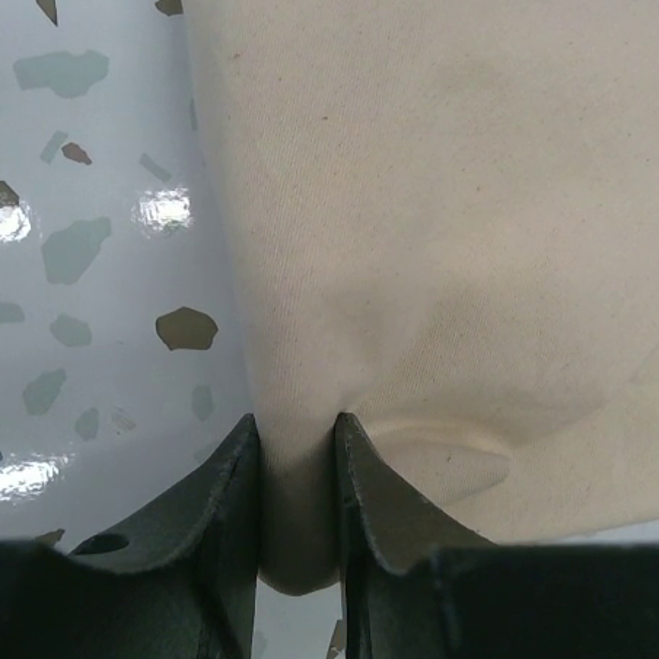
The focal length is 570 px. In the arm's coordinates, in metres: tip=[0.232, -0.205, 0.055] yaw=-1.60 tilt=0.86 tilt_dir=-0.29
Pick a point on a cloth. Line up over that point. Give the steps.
Cloth: pixel (505, 190)
Where the gripper would land: (303, 423)
Error right in the picture ≈ 0.064 m
Error up in the picture ≈ 0.066 m
Picture right, in the arm's axes = (cos(yaw), sin(yaw)) = (cos(-1.60), sin(-1.60)) = (-0.029, -1.000)
Picture up, in the arm's axes = (-sin(yaw), cos(yaw)) = (1.000, -0.029)
Move = error right × picture right + error up × picture up = 0.064 × (-0.029, -1.000) + 0.066 × (1.000, -0.029) = (0.064, -0.066) m
New position = tip + move = (0.232, -0.205) + (0.064, -0.066) = (0.296, -0.271) m
Distance to move = √(0.064² + (-0.066)²) = 0.092 m
Lined up before the move (within 0.02 m)? 0.092 ≥ 0.02, so no
